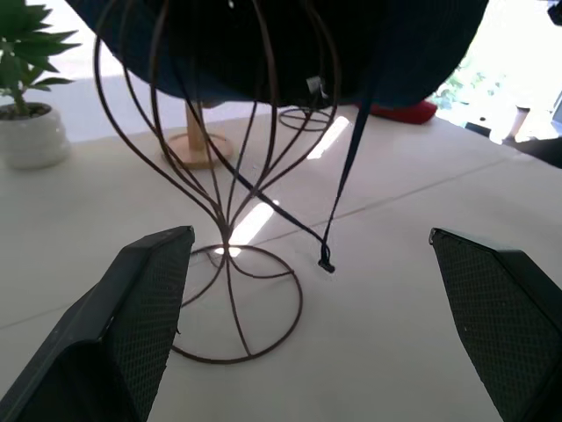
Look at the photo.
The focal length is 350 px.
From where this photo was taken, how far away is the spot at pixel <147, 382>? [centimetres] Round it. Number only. 7
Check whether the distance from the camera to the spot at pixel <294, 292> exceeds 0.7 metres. no
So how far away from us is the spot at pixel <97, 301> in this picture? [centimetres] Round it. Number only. 6
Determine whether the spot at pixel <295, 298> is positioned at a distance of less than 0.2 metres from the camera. no
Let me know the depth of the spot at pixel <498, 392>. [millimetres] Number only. 70
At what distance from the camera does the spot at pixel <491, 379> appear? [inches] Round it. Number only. 3
